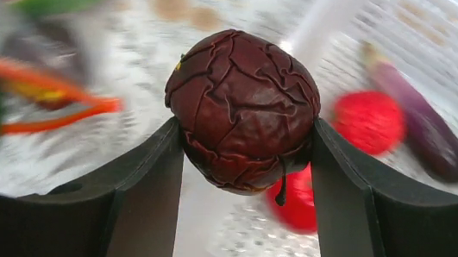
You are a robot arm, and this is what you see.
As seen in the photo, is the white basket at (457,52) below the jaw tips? No.
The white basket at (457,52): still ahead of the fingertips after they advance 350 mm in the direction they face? no
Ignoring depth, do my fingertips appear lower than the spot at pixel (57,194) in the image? No.
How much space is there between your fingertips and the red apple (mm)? approx 178 mm
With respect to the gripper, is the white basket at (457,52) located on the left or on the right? Right!
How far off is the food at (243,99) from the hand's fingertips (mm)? About 29 mm from the food at (243,99).
